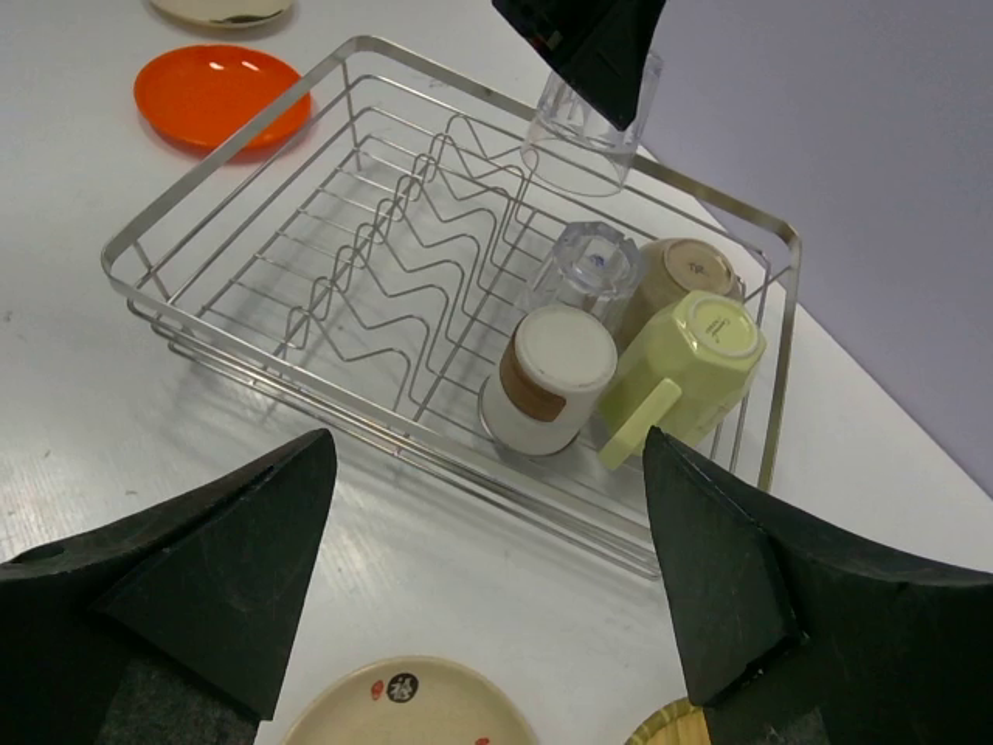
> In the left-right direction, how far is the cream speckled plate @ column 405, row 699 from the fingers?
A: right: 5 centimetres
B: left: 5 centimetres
B
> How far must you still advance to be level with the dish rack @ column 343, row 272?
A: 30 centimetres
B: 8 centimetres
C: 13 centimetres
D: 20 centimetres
A
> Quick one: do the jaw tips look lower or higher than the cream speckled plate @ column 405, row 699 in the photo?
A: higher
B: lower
A
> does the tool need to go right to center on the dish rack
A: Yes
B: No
B
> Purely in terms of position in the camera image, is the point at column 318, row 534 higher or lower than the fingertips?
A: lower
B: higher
A
